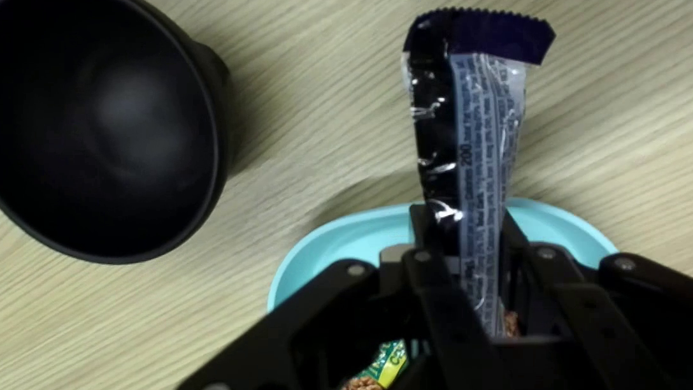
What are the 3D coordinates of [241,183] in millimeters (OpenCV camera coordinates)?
(-58, -7, 262)

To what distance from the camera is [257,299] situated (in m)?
0.28

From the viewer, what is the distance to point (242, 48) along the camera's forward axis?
0.24 m

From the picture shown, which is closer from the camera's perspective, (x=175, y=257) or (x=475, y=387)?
(x=475, y=387)

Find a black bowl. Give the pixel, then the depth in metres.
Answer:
[90, 120], 0.251 metres

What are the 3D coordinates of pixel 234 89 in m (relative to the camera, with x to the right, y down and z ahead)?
(-0.058, -0.055, 0.247)

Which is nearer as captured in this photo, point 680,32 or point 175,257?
point 680,32

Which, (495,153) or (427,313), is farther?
(495,153)

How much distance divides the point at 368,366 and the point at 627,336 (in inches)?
2.48

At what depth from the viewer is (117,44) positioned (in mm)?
233

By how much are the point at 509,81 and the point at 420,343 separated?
0.08 meters

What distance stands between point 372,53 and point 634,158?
13.5 centimetres

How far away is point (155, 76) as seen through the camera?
244 mm

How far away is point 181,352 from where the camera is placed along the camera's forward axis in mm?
305

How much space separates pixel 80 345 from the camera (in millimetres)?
321

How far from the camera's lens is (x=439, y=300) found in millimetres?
101

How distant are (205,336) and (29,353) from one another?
13.4 centimetres

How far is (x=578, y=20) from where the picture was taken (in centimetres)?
20.4
